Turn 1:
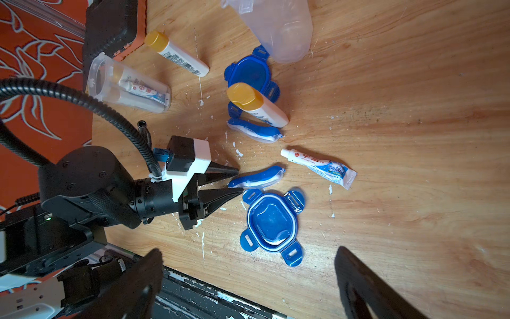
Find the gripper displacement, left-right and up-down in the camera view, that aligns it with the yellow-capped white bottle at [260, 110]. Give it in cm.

Move the gripper 1.1 cm to the right and 3.9 cm up.

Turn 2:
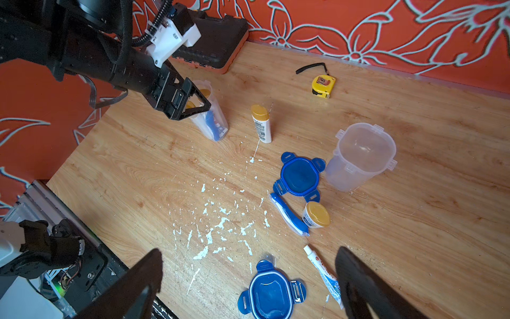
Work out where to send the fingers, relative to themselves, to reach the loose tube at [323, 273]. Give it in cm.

Roughly 13.3 cm to the right, 23.7 cm down and 14.1 cm forward.

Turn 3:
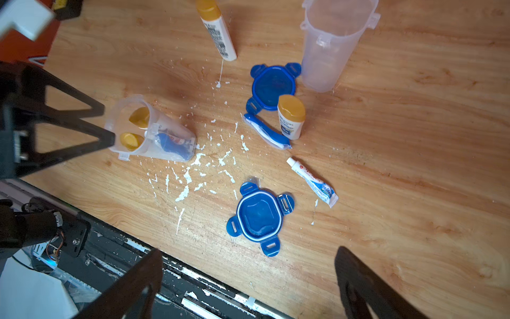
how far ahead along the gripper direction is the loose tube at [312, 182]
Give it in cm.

Close to 19.0 cm.

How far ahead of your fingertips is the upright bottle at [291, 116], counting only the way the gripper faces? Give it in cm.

16.4 cm from the fingertips.

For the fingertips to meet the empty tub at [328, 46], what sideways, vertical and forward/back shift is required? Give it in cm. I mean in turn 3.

Shift 9.5 cm to the right, 10.1 cm up and 19.0 cm forward.

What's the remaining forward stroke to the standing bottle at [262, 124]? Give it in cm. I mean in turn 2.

Around 31.1 cm forward.

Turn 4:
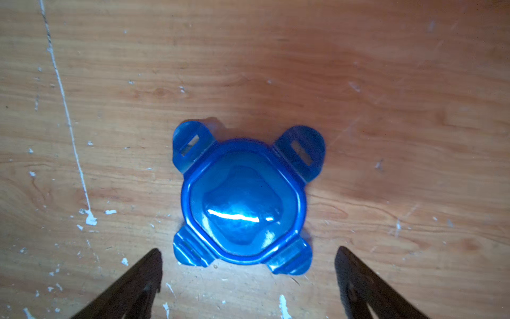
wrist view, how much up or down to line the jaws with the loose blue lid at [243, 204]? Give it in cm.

The loose blue lid at [243, 204] is 0.7 cm up.

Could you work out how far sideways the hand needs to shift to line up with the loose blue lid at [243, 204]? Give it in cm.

0.5 cm to the left to line up with the loose blue lid at [243, 204].

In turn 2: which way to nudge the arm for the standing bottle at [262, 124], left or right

Pretty sure it's right.

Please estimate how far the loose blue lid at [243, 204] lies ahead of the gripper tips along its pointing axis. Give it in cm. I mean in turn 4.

About 3.0 cm.

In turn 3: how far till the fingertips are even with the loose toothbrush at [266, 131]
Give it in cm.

Around 26.1 cm forward.

